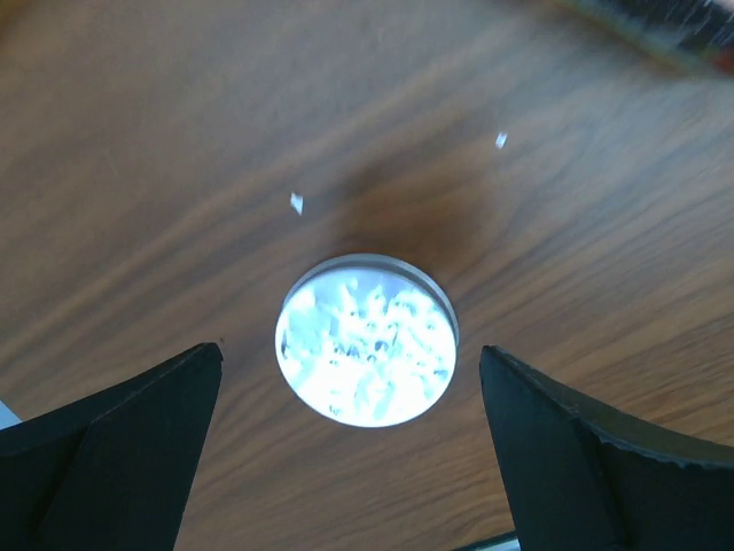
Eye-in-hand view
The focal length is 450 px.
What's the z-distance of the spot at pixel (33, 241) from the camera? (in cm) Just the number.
21.6
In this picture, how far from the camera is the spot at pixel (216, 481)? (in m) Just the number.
0.264
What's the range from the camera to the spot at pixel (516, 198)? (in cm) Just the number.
18.2
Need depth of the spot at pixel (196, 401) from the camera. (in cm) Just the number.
12.6
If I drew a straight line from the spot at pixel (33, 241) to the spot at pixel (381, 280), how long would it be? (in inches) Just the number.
6.8
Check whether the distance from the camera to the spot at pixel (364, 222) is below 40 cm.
yes
